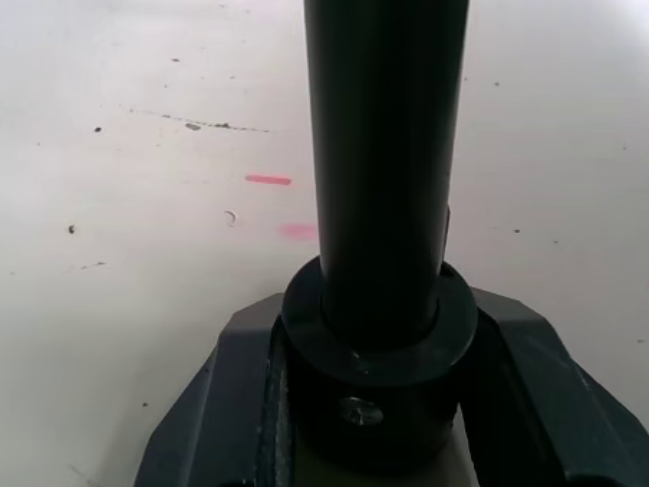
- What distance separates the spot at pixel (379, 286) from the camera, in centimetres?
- 6.9 cm
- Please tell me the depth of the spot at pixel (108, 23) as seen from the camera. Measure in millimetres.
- 182 mm
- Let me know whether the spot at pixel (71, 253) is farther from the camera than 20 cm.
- No
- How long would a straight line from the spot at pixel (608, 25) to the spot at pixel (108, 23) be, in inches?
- 6.8 in
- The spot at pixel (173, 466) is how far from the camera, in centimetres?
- 6.0 cm
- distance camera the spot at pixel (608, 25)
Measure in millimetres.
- 204 mm
